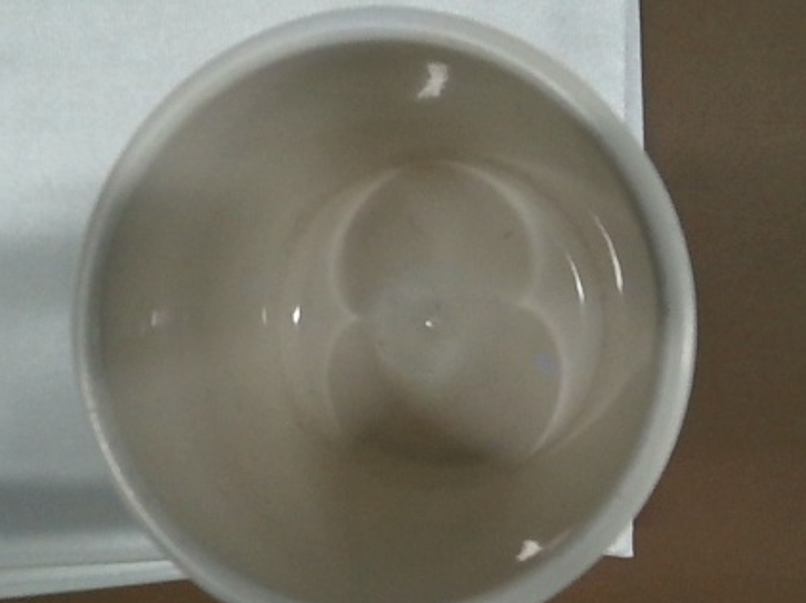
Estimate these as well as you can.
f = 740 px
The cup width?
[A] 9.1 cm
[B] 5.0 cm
A
